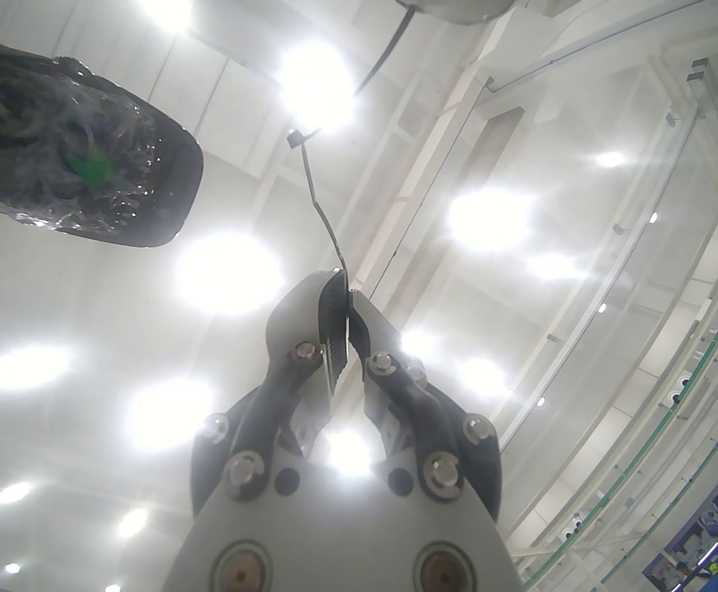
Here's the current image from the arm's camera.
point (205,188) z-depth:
341 cm
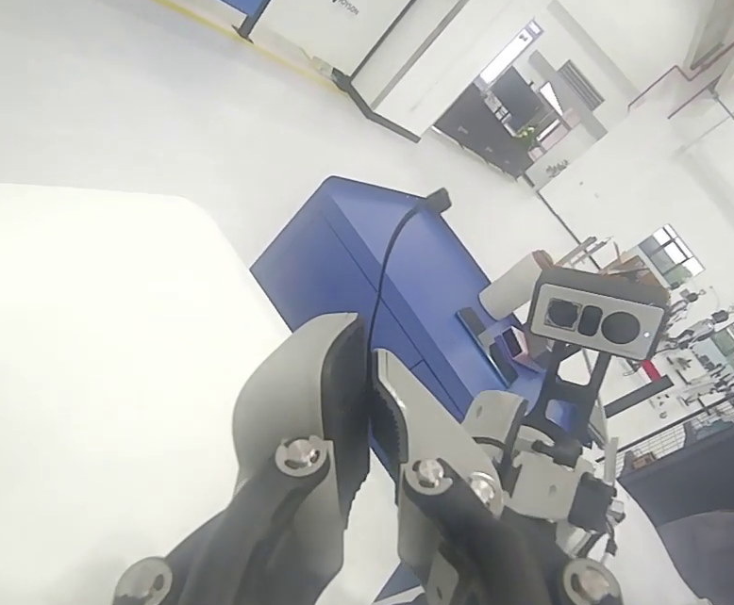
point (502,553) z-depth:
7 cm
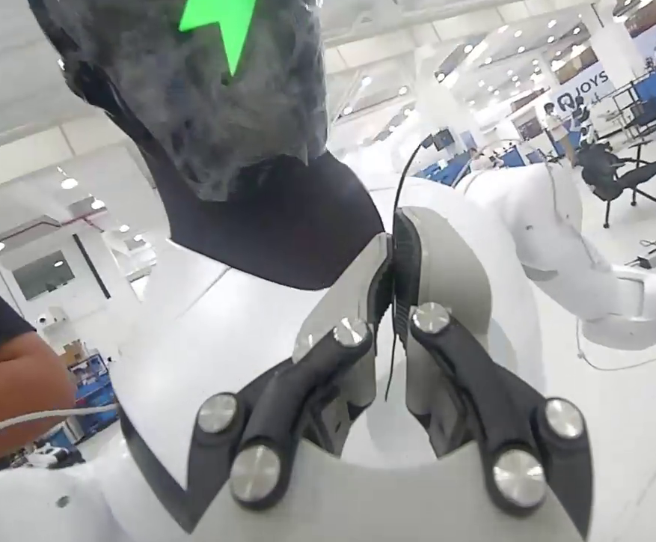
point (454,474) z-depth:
6 cm
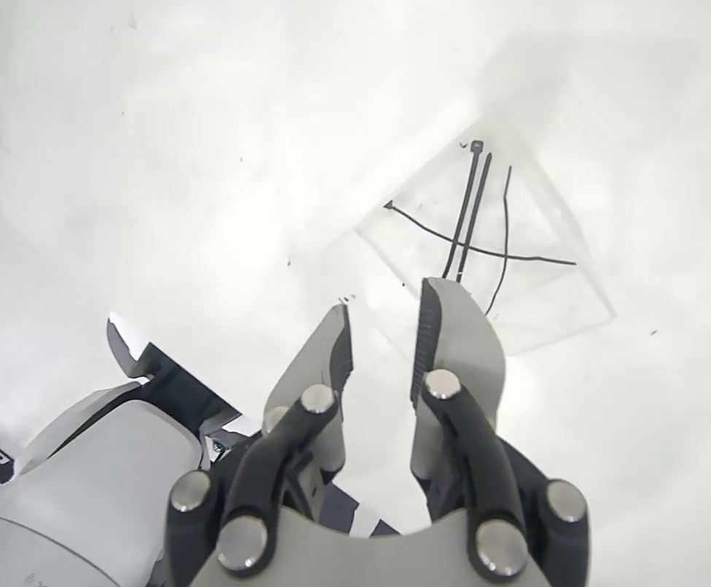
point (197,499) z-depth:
7 cm
